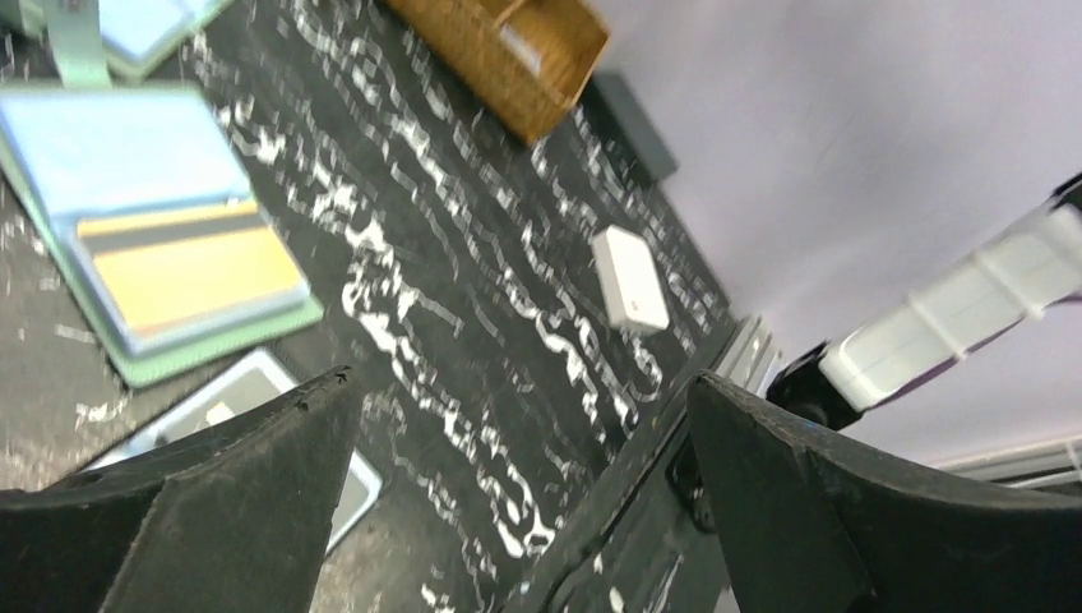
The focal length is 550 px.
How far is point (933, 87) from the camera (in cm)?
59.6
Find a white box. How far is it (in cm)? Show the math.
Position in the image: (633, 294)
Endpoints: (616, 226), (642, 332)
Span in pixels = √((642 − 616)² + (332 − 226)²) = 109 px
Actual span ≈ 11.5 cm
Distance from the camera = focal length × actual span / span in pixels = 550 × 11.5 / 109 = 58.0 cm
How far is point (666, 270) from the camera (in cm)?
66.8
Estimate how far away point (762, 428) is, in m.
0.103
